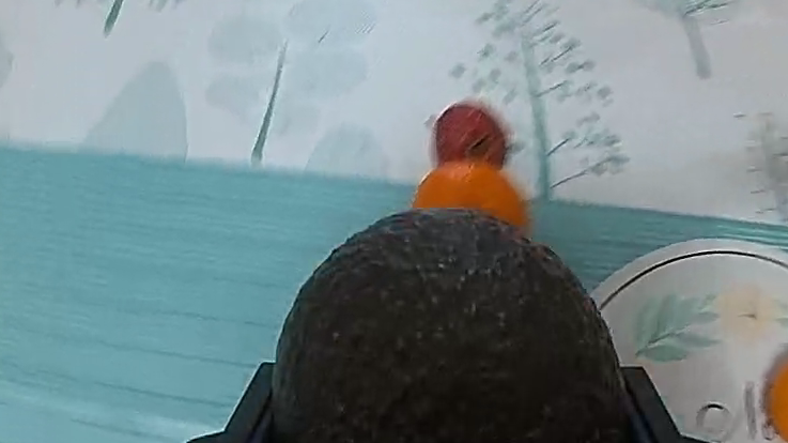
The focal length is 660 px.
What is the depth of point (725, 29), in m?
0.355
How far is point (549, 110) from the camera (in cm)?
30.7
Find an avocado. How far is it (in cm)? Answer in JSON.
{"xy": [449, 394], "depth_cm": 7.7}
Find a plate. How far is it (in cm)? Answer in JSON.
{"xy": [716, 311], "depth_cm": 26.8}
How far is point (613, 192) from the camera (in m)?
0.290
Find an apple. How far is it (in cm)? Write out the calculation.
Location: (467, 133)
Opposite edges: (434, 130), (507, 136)
Span in the image = √((507 − 434)² + (136 − 130)²) = 73 px
True span ≈ 3.0 cm
Depth = focal length × true span ÷ span in the image = 660 × 3.0 ÷ 73 = 27.1 cm
